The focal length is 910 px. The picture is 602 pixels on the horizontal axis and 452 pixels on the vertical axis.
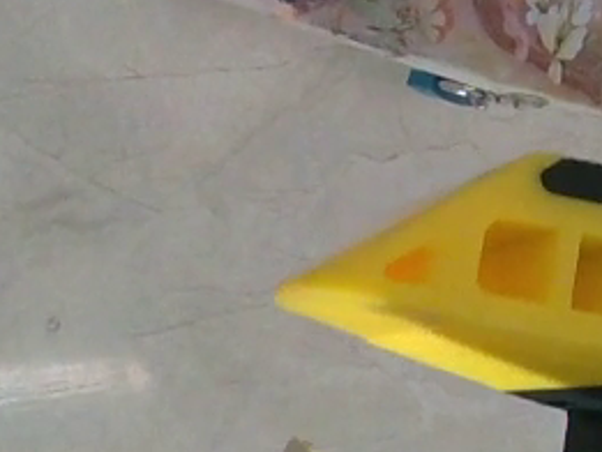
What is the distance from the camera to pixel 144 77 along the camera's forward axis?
32.7 cm

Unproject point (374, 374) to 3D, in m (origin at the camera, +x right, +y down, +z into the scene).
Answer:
(0.036, 0.073, 0.438)

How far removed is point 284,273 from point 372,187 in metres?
0.055

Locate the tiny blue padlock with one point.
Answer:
(450,88)

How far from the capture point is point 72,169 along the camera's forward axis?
1.058 feet

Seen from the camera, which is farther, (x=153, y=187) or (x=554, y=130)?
(x=554, y=130)

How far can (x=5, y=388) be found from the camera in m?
0.332

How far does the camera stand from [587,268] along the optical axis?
4.87 inches

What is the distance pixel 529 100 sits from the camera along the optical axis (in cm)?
32.8

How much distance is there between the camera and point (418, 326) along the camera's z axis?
122mm

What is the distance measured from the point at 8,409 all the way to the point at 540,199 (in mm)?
264

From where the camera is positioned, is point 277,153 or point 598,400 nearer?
point 598,400

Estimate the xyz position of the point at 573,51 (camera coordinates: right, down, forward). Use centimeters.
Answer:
(9.8, -6.3, 32.2)

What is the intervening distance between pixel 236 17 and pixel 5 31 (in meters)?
0.083

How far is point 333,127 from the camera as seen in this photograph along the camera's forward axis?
0.380 m

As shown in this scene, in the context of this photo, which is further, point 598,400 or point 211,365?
point 211,365

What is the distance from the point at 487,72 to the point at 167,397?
183mm

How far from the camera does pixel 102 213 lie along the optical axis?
33.3 centimetres
